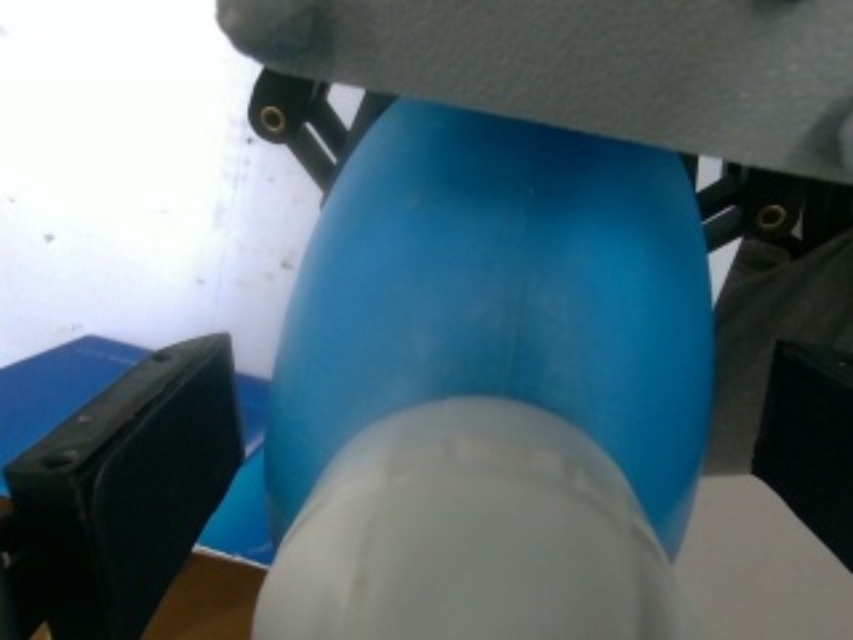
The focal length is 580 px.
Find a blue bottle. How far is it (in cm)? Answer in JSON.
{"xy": [505, 273], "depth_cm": 7.2}
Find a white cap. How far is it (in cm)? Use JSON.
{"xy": [470, 537], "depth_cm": 4.9}
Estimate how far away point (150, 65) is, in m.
0.335
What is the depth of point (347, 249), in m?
0.079
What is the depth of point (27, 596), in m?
0.060
